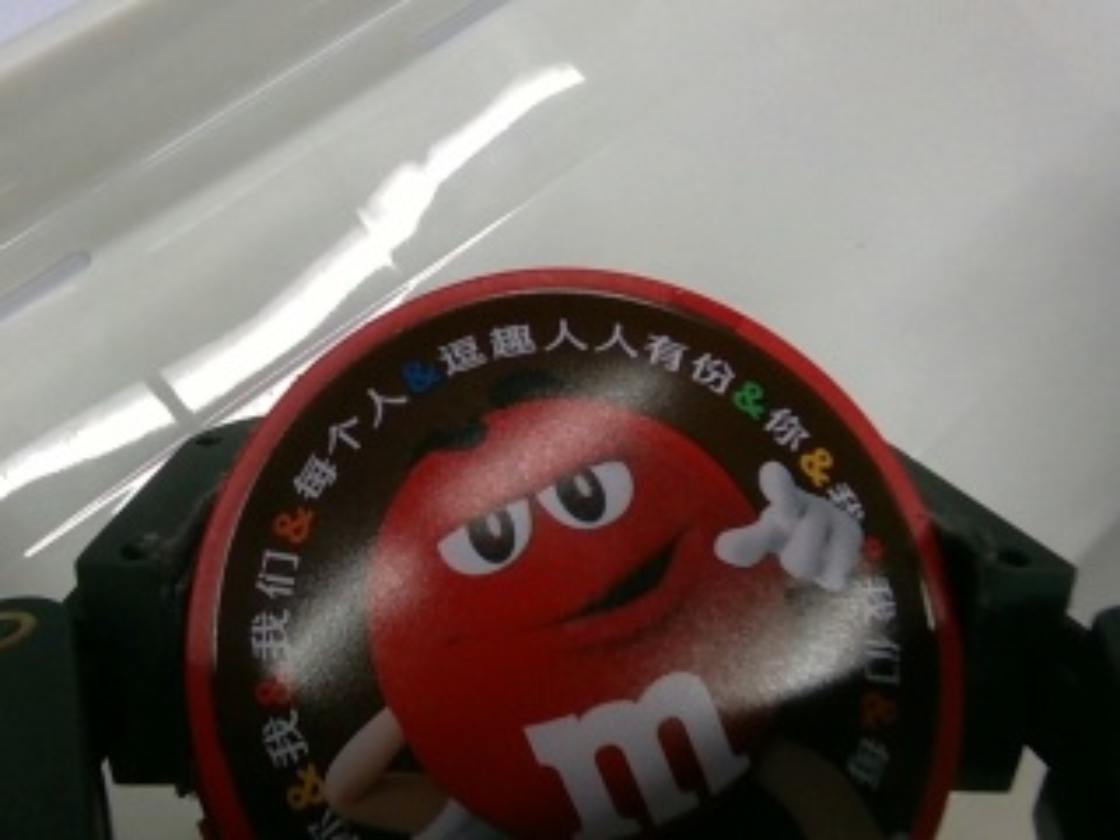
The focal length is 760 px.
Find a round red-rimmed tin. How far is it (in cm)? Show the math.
Pixel: (355, 628)
Endpoints: (201, 553), (936, 553)
Size in pixels = 936 - 201 = 735 px
Real size: about 6.7 cm
Depth = focal length * real size / size in pixels = 760 * 6.7 / 735 = 6.9 cm
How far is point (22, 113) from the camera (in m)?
0.123
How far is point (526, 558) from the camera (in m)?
0.068
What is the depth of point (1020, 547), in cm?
7.3
